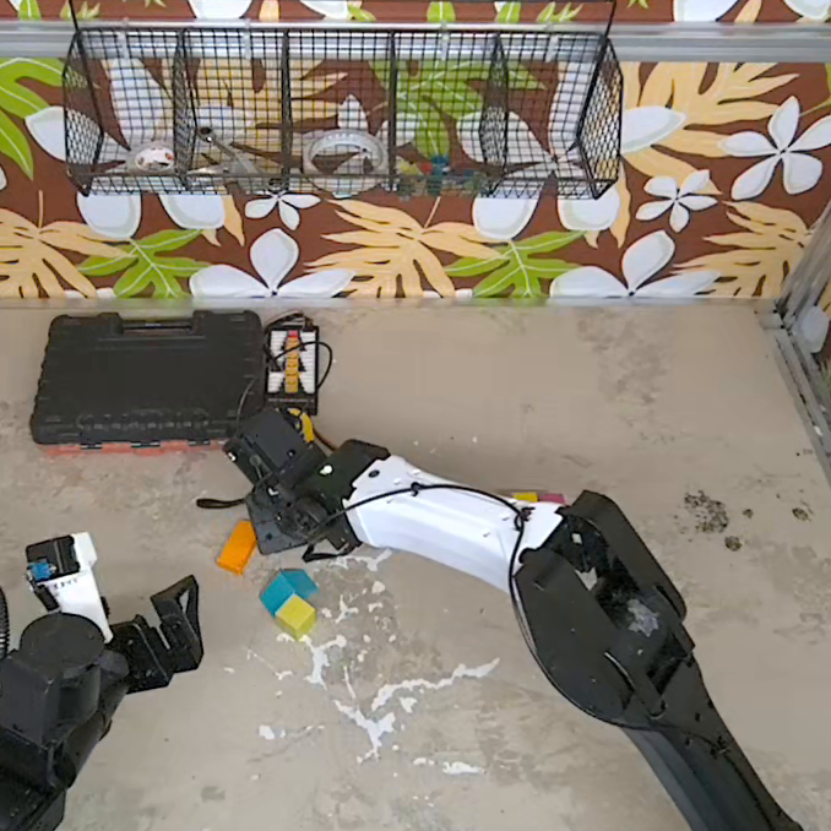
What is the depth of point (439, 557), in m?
0.677
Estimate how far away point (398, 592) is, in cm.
96.6
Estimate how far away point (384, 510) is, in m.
0.690
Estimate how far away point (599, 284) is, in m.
1.246
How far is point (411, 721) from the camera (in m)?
0.879
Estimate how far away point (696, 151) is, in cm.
108.0
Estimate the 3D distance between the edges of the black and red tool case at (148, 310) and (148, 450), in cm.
21.4
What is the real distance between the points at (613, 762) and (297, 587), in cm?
34.9
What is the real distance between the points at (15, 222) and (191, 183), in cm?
34.6
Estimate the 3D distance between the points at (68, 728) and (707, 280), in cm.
103.0
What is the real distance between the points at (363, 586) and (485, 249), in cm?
49.6
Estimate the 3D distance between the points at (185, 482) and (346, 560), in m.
0.214
